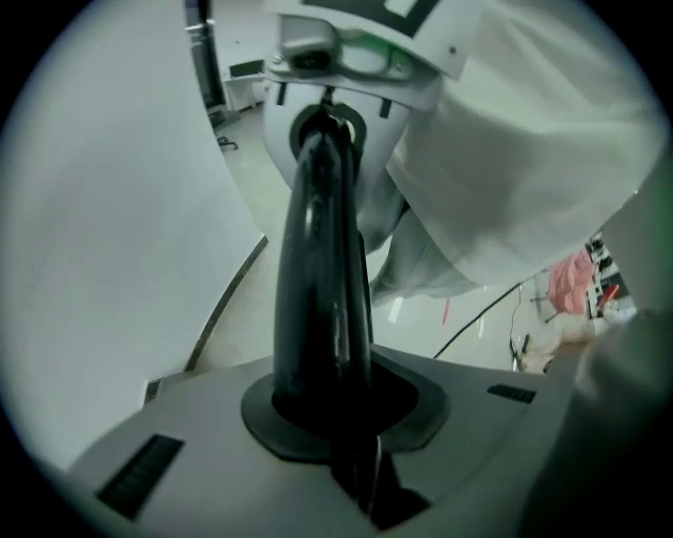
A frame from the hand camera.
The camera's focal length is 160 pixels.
Prompt: Which lies at the greater depth: the point at x=456, y=307 or the point at x=239, y=316? Tell me briefly.
Response: It would be the point at x=456, y=307.

Prompt: What is the distance between the camera and the point at x=237, y=255? Tell me briefly.
Response: Looks like 83.7 cm.

Prompt: Please verify whether the lens is less than 98 cm from the point at x=205, y=251.
Response: Yes.

Prompt: Identify whichever of the point at x=266, y=319 and the point at x=269, y=209 lies farther from the camera. Tell me briefly.
Response: The point at x=269, y=209, it's more distant.

Prompt: Checking: how far is the point at x=456, y=307 from the point at x=269, y=209? Tell me briefly.
Response: Looks like 174.9 cm.

Prompt: Give me the depth of the point at x=273, y=241. Tell me briefly.
Response: Somewhere near 109.3 cm.

Prompt: dist the point at x=205, y=251 to the point at x=237, y=255? Tell me briefly.
Response: Estimated: 23.3 cm.

Prompt: Based on this photo, what's the distance between the point at x=273, y=241 and the point at x=239, y=316? Tell me briefly.
Response: It's about 56.9 cm.

